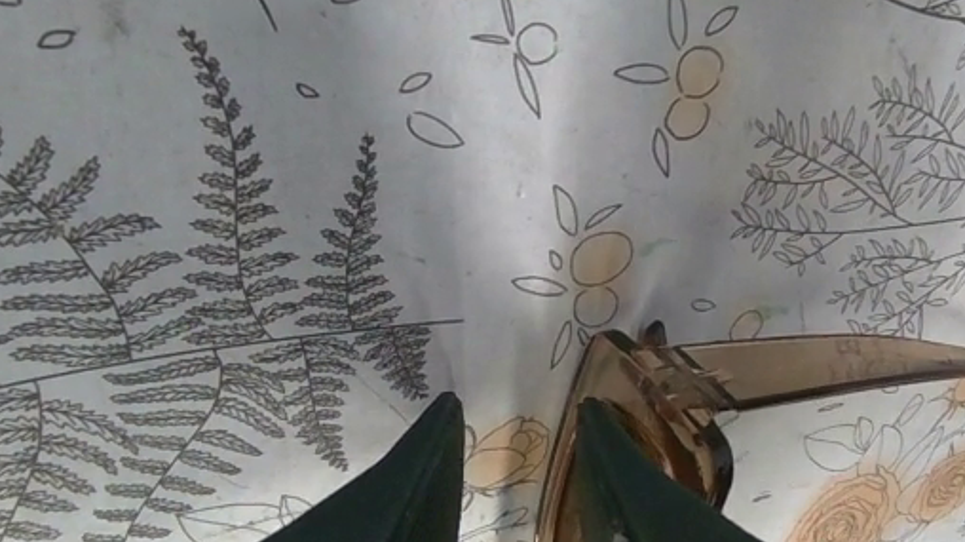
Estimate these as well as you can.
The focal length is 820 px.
end effector approach offset of the cloth at (234, 132): 1 cm
the cloth at (234, 132) left or right of hand: left
